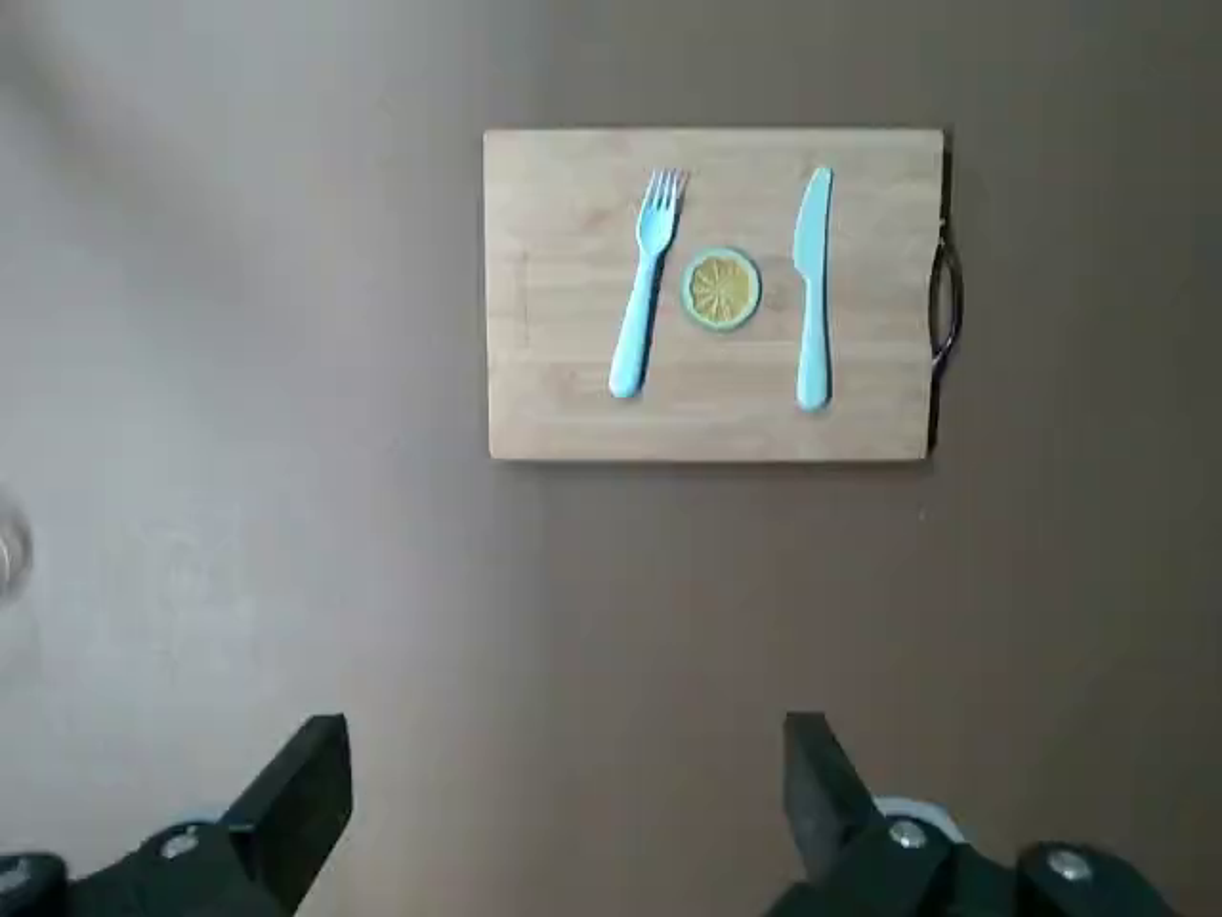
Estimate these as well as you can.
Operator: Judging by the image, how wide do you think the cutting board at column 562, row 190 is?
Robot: ~329 mm.
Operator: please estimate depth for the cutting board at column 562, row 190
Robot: ~543 mm.
